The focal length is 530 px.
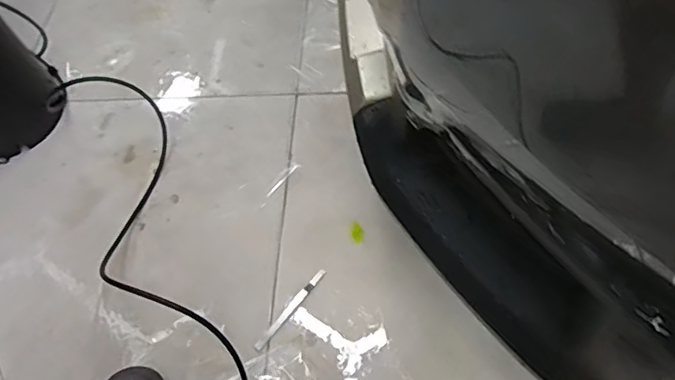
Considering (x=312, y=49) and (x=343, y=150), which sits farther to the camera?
(x=312, y=49)

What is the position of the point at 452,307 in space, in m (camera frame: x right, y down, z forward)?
(0.168, 0.173, 0.779)

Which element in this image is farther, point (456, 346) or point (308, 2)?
point (308, 2)

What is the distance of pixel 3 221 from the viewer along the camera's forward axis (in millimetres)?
1005

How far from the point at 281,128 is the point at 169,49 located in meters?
0.31

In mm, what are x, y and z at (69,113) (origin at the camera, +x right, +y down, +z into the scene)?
(-521, -150, 1036)

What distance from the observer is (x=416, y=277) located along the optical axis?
795 mm

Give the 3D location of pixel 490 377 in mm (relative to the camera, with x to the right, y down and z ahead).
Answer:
(211, 258, 733)

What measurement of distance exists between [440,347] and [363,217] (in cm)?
22.6

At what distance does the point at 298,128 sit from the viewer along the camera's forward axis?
960 millimetres

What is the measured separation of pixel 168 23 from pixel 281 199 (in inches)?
19.23

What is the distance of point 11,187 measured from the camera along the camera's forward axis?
1.02 meters

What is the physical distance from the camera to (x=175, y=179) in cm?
92.8

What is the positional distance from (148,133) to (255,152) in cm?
20.3

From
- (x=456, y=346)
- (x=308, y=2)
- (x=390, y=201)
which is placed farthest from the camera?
(x=308, y=2)

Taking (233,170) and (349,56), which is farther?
(233,170)

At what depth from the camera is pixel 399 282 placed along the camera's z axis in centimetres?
79.7

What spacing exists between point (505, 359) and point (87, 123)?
85.0 centimetres

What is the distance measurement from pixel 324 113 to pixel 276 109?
0.10 metres

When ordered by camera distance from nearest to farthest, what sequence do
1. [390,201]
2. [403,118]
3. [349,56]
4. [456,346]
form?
[403,118], [390,201], [349,56], [456,346]

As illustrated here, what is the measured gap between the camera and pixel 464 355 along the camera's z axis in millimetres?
754

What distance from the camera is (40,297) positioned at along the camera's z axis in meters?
0.87

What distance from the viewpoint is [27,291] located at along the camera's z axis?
878 mm
